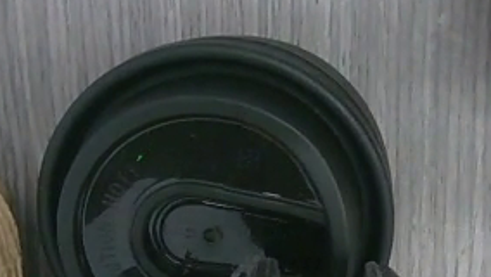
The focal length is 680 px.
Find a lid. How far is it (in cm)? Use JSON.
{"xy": [213, 154], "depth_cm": 15.1}
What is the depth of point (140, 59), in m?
0.154
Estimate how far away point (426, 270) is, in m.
0.215
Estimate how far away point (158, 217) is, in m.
0.156
